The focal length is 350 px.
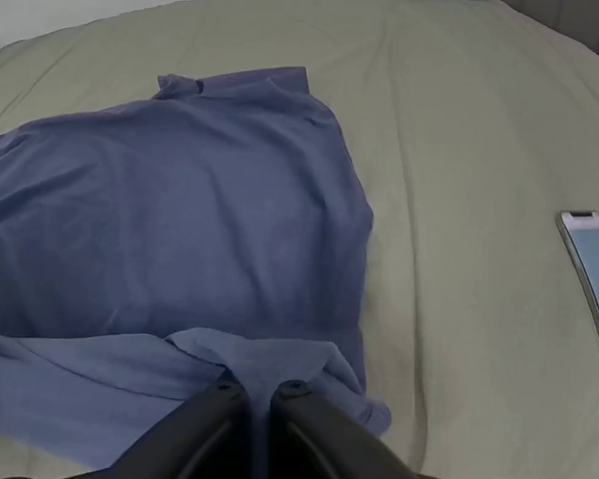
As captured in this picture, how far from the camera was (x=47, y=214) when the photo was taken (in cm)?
27.8

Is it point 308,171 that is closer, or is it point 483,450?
point 483,450

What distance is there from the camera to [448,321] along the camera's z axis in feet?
0.75

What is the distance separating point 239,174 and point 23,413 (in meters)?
0.25

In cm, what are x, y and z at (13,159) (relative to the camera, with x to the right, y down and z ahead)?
(-35.3, -9.6, 32.3)

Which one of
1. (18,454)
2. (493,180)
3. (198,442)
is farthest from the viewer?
(493,180)

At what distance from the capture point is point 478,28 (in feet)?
1.82

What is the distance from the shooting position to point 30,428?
0.14m

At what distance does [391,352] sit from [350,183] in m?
0.14

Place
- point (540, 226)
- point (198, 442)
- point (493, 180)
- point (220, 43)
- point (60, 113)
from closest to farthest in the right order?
1. point (198, 442)
2. point (540, 226)
3. point (493, 180)
4. point (60, 113)
5. point (220, 43)

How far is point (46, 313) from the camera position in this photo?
219 mm

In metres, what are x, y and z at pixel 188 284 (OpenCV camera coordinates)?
(-0.079, 0.033, 0.240)

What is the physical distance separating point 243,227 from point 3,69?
89.8cm

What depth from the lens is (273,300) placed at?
0.752 feet

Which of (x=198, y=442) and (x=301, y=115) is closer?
(x=198, y=442)

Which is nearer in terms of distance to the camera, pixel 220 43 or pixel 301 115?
pixel 301 115

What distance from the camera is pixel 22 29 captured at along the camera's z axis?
835 millimetres

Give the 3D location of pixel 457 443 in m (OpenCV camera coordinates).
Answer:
(0.099, 0.125, 0.177)

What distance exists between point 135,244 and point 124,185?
0.243 ft

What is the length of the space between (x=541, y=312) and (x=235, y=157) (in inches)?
11.63

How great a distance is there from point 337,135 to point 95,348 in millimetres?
271

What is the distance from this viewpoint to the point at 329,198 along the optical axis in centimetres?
27.3

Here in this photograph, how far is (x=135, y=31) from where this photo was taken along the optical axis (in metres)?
0.62
